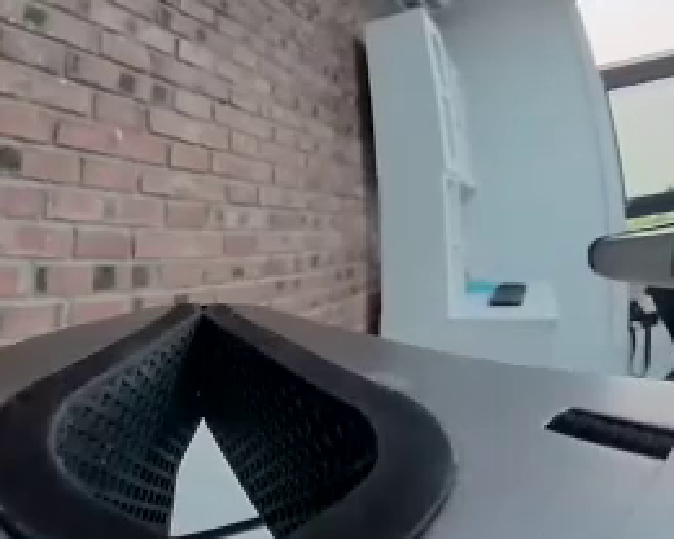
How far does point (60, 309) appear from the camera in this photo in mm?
515

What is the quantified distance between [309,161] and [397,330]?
2.330 feet

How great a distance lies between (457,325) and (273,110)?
94.6cm

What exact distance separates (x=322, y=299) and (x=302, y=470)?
118.9 centimetres

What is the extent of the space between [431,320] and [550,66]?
70.64 inches

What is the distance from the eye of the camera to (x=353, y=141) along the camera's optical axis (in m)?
1.468

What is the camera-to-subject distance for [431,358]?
98 mm

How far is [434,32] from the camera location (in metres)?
1.489

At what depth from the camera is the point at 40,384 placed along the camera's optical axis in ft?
0.219

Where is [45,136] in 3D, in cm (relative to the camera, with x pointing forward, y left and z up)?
(44.1, 41.6, 17.0)

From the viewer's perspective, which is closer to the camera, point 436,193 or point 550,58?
point 436,193

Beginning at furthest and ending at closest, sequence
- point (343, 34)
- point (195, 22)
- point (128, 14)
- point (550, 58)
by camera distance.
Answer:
point (550, 58) → point (343, 34) → point (195, 22) → point (128, 14)

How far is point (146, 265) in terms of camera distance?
65.8 cm

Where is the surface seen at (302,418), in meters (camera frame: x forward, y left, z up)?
(0.089, 0.006, -0.032)

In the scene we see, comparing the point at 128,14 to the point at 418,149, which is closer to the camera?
the point at 128,14

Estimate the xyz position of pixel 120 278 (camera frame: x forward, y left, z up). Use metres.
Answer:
(0.609, 0.351, -0.035)

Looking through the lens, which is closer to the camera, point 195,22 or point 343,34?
point 195,22

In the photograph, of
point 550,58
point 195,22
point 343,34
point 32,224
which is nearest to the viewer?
point 32,224

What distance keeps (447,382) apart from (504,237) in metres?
2.504

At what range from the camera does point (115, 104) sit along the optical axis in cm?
54.3

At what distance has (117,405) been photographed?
0.080 m

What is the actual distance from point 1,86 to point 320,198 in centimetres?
96.2

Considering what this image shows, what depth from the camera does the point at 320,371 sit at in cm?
8.9
